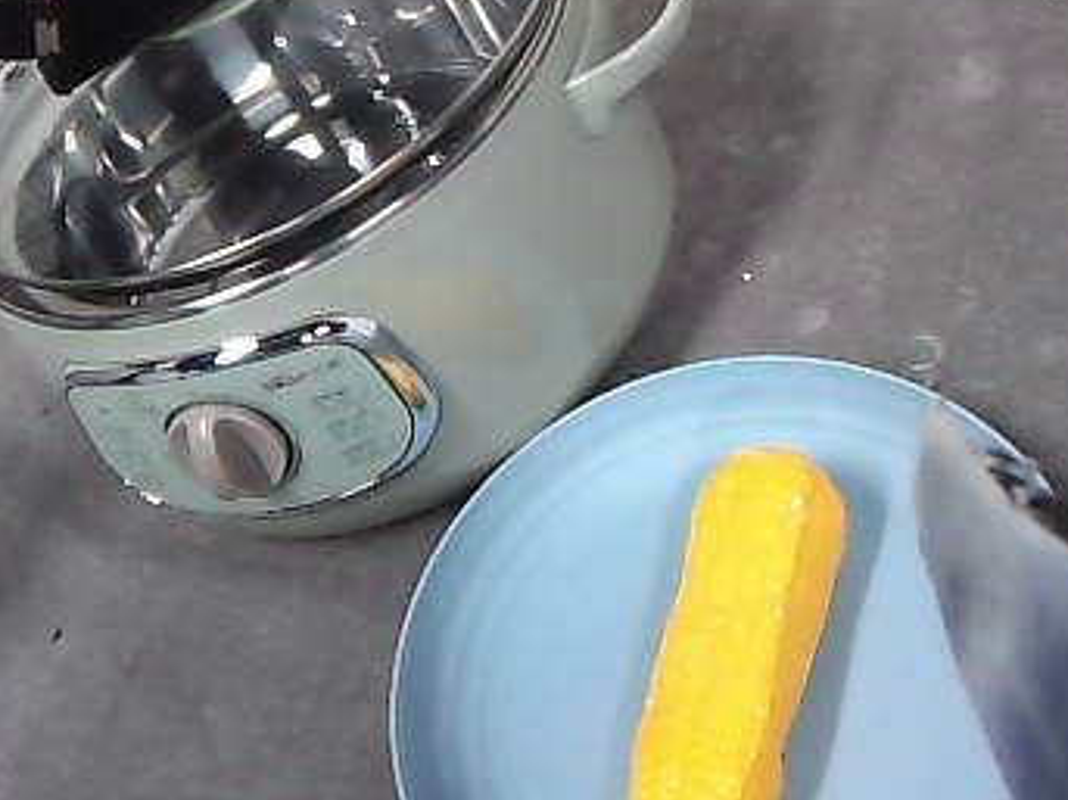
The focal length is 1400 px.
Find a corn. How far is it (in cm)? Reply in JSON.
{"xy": [767, 533], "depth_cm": 39.1}
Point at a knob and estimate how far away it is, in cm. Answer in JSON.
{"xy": [235, 452], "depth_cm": 43.6}
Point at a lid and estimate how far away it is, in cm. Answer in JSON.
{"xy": [247, 129], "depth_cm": 58.5}
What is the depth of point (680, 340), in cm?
50.9
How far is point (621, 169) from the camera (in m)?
0.47
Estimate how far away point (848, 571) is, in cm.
41.4
